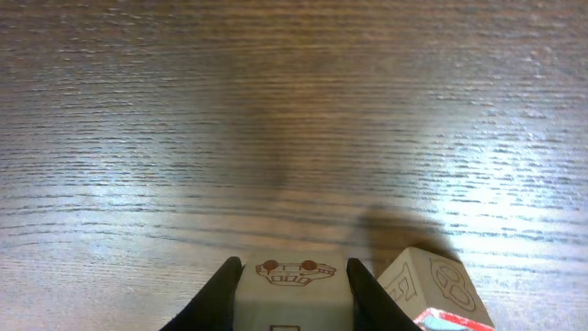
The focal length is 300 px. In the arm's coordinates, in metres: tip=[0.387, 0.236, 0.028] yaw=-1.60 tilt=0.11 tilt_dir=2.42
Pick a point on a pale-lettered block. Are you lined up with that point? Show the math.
Pale-lettered block: at (292, 294)
Spot straight below the gripper: (297, 204)
Error right in the image ≈ 0.003 m
Error up in the image ≈ 0.013 m (measured in the arm's xy plane; from this camera angle, the point appears below the landing spot)
Image right, in the arm's axes = (cos(yaw), sin(yaw)) = (cos(-1.60), sin(-1.60)) = (-0.029, -1.000)
Image up, in the arm's axes = (-sin(yaw), cos(yaw)) = (1.000, -0.029)
Move = error right * image right + error up * image up = 0.003 * (-0.029, -1.000) + 0.013 * (1.000, -0.029) = (0.013, -0.003) m
Target = tip + move = (0.387, 0.236) + (0.013, -0.003) = (0.400, 0.233) m
Distance to move = sqrt(0.013^2 + (-0.003)^2) = 0.013 m
Lined up (within 0.02 m)? 0.013 < 0.02, so yes
